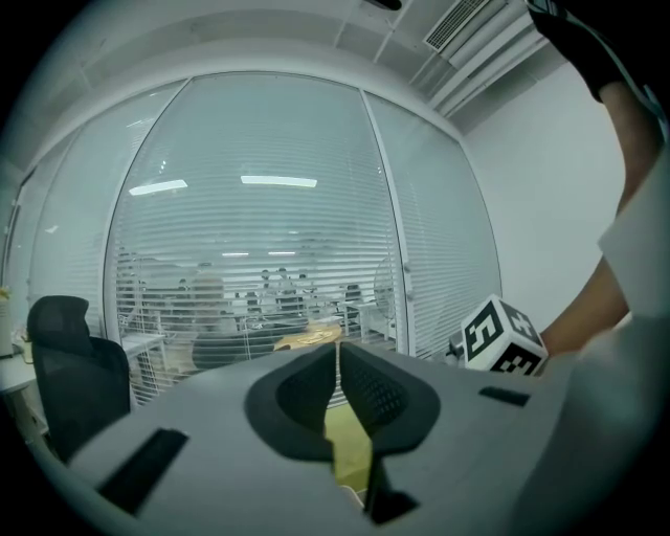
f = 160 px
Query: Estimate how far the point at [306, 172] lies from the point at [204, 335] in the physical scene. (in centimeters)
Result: Around 59 centimeters, point to point.
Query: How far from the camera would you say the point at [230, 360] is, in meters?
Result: Around 0.35 meters.
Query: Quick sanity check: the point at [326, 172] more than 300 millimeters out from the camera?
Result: Yes.
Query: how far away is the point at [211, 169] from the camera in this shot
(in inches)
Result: The depth is 15 inches.
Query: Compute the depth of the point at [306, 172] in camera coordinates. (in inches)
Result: It's 19 inches away.
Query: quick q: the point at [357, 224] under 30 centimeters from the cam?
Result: No.
